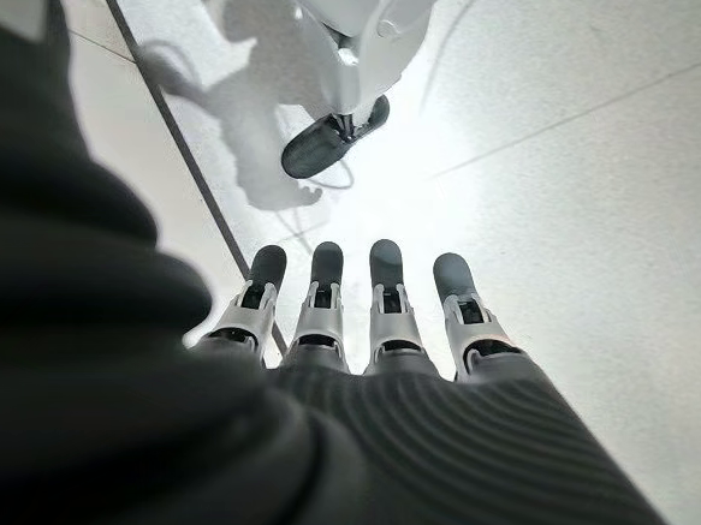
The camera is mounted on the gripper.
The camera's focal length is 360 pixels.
closer to camera (pixel 296,36 vs pixel 595,296) ... pixel 296,36
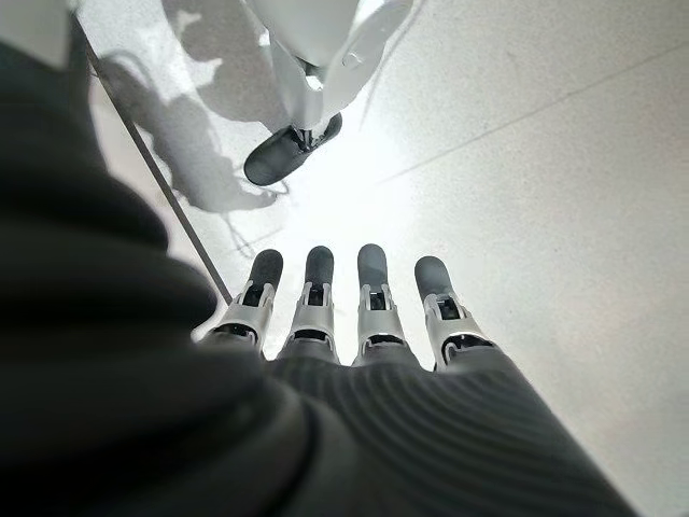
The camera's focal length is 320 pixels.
closer to camera (pixel 587,405 vs pixel 339,248) ... pixel 339,248
